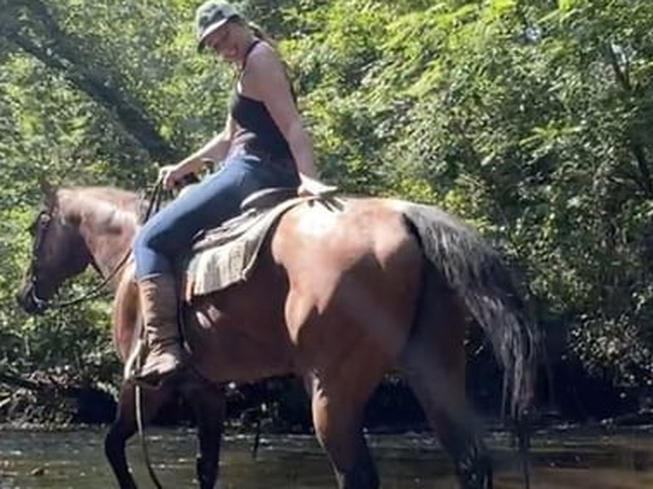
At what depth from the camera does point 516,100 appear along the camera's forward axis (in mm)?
11321

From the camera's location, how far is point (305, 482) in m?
6.97

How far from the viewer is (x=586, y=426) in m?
10.9

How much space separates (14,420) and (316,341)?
7.77m

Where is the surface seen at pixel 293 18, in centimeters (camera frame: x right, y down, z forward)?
(-44, -293, 1210)

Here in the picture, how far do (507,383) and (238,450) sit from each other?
6111mm

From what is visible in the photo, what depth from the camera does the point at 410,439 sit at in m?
10.5

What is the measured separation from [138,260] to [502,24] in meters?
8.08

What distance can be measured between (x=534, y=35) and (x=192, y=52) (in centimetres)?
422

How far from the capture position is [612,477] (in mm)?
7147

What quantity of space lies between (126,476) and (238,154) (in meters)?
1.91

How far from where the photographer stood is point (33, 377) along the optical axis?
10.2m

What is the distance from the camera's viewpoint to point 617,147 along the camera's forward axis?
10.9 m

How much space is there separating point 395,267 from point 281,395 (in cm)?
689

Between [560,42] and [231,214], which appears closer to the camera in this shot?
[231,214]

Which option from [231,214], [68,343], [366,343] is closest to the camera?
[366,343]

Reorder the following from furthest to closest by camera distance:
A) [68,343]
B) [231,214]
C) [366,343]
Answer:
[68,343] → [231,214] → [366,343]

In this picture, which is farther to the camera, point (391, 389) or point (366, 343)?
point (391, 389)

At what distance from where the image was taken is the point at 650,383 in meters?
11.0

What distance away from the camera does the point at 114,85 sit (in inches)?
432

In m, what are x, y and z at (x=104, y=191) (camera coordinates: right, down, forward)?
(-1.37, -0.32, 5.58)

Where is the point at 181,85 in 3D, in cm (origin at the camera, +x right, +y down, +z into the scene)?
(-173, -188, 1090)

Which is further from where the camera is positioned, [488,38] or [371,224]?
[488,38]
